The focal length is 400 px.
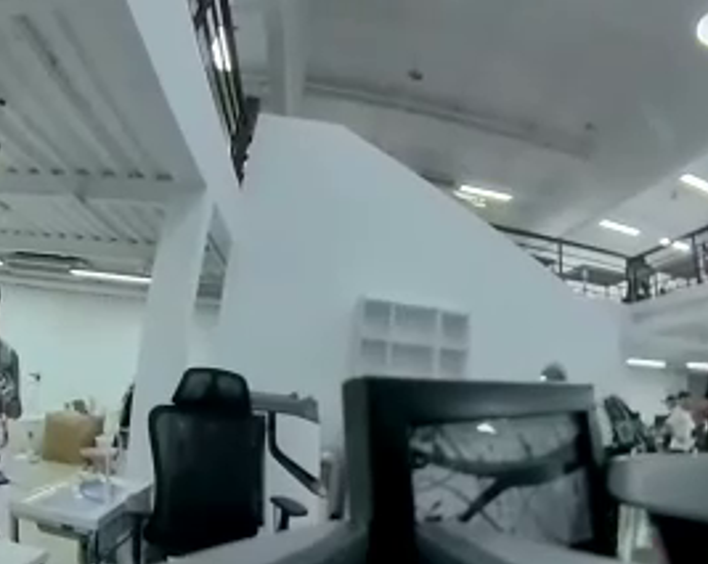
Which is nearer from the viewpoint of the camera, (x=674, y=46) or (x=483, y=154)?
(x=674, y=46)

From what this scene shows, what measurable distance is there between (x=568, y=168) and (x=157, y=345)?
306.88 inches

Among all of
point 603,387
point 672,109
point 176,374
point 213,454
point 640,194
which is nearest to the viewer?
point 213,454

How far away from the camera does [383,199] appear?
375.2 centimetres

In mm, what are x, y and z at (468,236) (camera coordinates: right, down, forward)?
(1096, -448, 3760)

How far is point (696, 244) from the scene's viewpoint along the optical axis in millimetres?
4634

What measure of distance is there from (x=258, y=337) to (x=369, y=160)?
2009 millimetres

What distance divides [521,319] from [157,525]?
3.343 m

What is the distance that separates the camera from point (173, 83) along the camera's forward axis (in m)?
1.772

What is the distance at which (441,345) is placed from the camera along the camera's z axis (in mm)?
3275

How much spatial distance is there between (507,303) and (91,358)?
5612 mm

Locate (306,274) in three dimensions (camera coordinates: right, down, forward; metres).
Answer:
(-0.413, -0.072, 3.449)

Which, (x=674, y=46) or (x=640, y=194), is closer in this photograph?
(x=674, y=46)

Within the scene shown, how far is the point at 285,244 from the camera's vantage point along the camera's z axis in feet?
11.528

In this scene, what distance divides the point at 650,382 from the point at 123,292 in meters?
9.866

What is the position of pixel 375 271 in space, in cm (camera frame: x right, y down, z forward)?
(18.6, -9.7, 352.4)

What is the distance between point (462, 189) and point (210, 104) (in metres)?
6.708

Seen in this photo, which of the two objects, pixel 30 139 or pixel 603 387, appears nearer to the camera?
pixel 30 139

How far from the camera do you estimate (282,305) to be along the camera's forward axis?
3.351 meters

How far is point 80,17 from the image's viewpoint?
1396 millimetres

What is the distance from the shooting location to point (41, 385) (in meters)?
5.003

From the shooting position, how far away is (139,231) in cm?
424.6

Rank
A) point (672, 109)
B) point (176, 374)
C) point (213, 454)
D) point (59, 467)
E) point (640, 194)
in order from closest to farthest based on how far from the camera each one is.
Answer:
point (213, 454)
point (176, 374)
point (59, 467)
point (672, 109)
point (640, 194)
